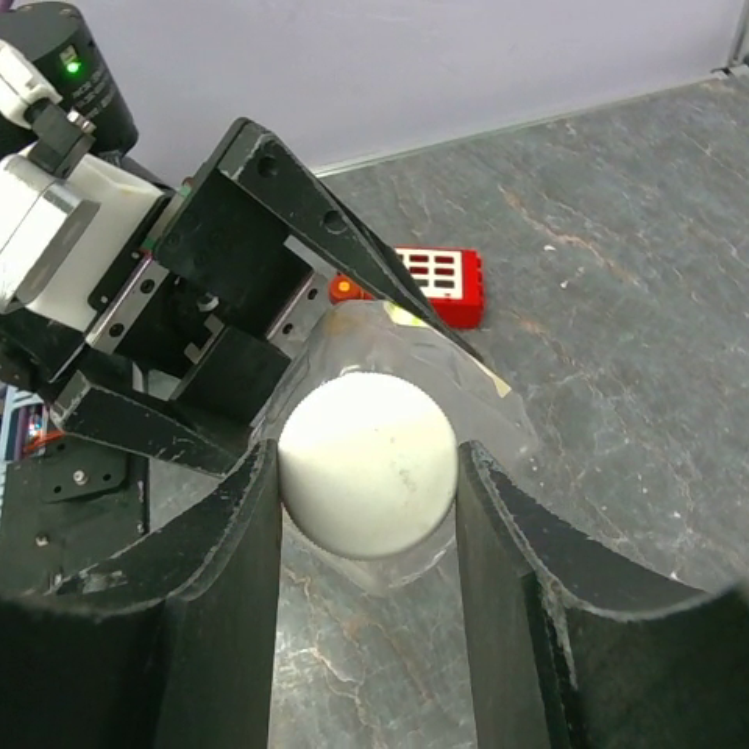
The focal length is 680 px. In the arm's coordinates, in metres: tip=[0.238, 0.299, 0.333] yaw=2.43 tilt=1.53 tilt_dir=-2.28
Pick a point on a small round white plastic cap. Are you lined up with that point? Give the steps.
Small round white plastic cap: at (367, 459)
Where the gripper would land if it went straight down: (373, 452)
Gap right in the image ≈ 0.001 m
Gap up in the image ≈ -0.010 m
Image right, in the arm's axes = (cos(yaw), sin(yaw)) = (cos(2.43), sin(2.43)) = (-0.757, 0.653)
Image up, in the arm's axes = (-sin(yaw), cos(yaw)) = (-0.653, -0.757)
Move = gap right × image right + gap up × image up = 0.001 × (-0.757, 0.653) + (-0.010) × (-0.653, -0.757) = (0.006, 0.008) m
New position = tip + move = (0.238, 0.299) + (0.006, 0.008) = (0.244, 0.307) m
Length of the move = √(0.006² + 0.008²) = 0.010 m
Lined up (within 0.02 m)? 0.010 < 0.02, so yes
